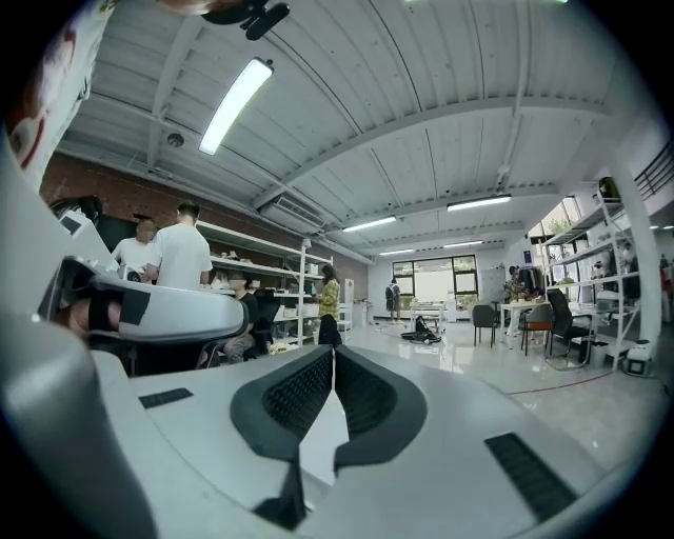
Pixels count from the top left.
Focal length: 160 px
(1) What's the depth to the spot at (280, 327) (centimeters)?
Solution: It's about 334.1 centimeters away.
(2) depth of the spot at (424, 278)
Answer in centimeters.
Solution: The camera is 536.3 centimeters from the spot at (424, 278).
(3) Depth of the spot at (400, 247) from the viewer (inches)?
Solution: 216.1 inches.
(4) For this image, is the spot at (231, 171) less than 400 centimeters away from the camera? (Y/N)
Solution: Y.
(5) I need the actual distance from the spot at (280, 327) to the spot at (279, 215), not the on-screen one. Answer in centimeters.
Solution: That's roughly 246.2 centimeters.
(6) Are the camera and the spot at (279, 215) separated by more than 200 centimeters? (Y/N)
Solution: Y.
